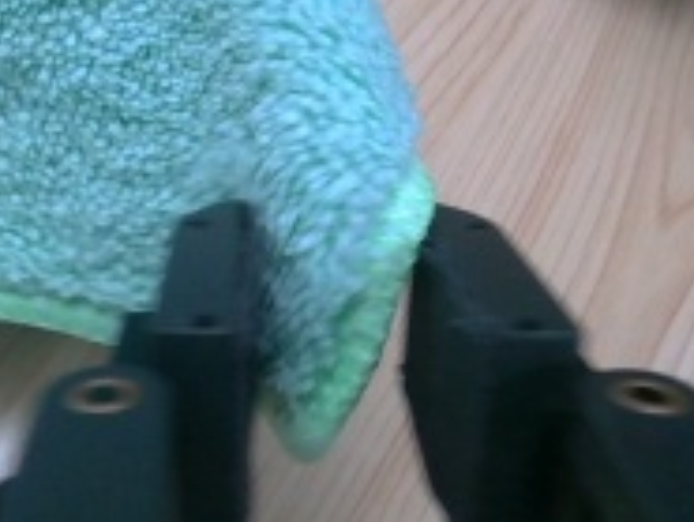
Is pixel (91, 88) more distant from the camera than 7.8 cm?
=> yep
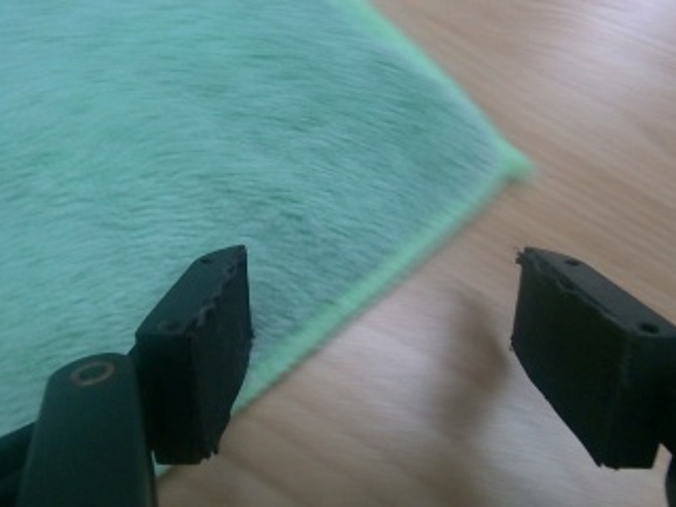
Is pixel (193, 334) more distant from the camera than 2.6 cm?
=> yep
